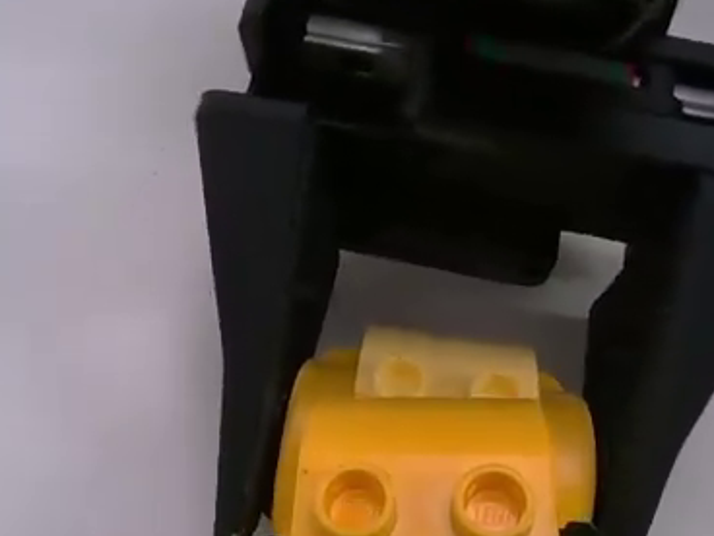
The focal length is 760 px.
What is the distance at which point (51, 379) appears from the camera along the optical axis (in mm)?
173

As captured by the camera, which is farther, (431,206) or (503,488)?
(431,206)

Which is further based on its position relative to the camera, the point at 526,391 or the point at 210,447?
the point at 210,447

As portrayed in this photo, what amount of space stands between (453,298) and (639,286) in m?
0.062

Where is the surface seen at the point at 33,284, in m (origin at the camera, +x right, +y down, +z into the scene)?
(-0.078, 0.004, 0.191)

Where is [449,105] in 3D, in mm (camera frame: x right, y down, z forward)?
(15, -27, 125)

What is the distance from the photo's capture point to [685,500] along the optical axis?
0.519 ft

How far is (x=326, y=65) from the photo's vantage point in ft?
0.429

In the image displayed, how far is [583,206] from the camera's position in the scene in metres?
0.137

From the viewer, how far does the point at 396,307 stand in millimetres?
191

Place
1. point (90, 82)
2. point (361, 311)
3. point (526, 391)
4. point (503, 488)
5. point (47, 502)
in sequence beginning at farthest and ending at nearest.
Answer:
point (90, 82) → point (361, 311) → point (47, 502) → point (526, 391) → point (503, 488)

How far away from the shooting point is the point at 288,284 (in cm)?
12.6

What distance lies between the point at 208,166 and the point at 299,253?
0.020 metres

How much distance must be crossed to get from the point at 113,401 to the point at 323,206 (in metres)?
0.068

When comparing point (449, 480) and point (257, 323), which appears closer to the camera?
point (449, 480)

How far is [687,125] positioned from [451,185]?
0.043 metres

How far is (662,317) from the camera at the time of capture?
0.393ft

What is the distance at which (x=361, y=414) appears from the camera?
9.7 centimetres

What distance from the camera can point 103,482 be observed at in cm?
15.7

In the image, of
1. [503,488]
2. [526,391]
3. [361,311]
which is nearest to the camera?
[503,488]

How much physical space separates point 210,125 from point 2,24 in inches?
6.95

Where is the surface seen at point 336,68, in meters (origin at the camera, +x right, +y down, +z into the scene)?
(-0.003, -0.034, 0.130)
